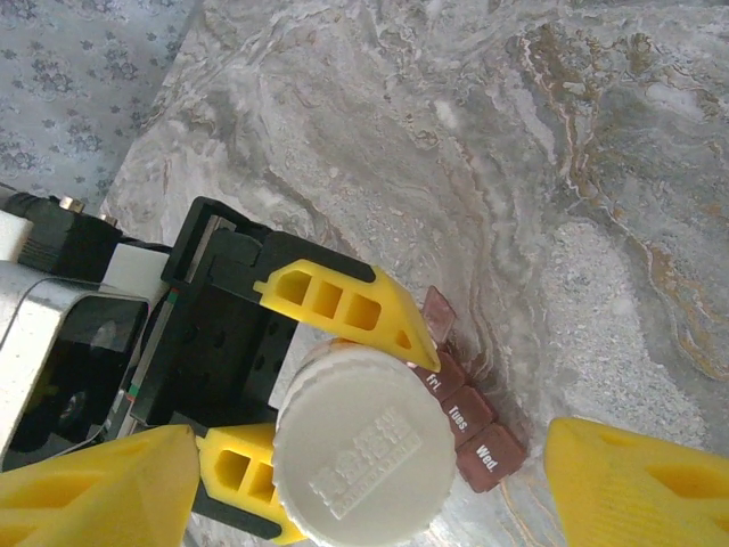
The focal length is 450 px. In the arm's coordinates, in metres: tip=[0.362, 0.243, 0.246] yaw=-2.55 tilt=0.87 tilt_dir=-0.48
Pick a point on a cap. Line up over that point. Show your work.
Cap: at (362, 456)
Spot straight below the gripper: (376, 441)
Error right in the image ≈ -0.003 m
Error up in the image ≈ -0.003 m
Image right, in the arm's axes = (cos(yaw), sin(yaw)) = (cos(-2.55), sin(-2.55)) = (-0.830, -0.558)
Image up, in the arm's axes = (-sin(yaw), cos(yaw)) = (0.558, -0.830)
Move = error right × image right + error up × image up = -0.003 × (-0.830, -0.558) + (-0.003) × (0.558, -0.830) = (0.001, 0.004) m
Target = tip + move = (0.362, 0.243) + (0.001, 0.004) = (0.363, 0.247) m
Distance to move = √(0.001² + 0.004²) = 0.004 m
Lined up before the move (within 0.02 m)? 0.004 < 0.02, so yes
